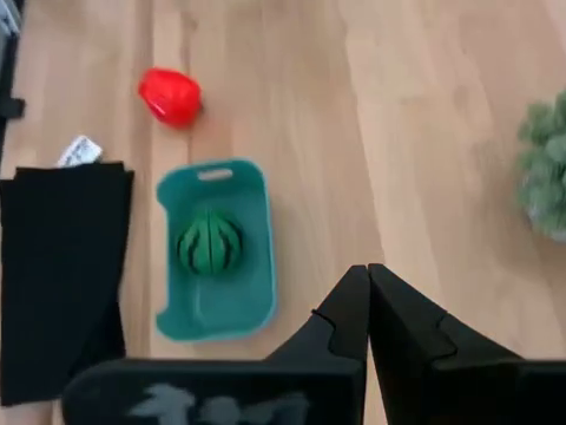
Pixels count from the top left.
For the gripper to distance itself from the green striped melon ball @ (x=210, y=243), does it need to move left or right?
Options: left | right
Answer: right
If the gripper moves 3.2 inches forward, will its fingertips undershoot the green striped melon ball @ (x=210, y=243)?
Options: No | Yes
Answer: Yes
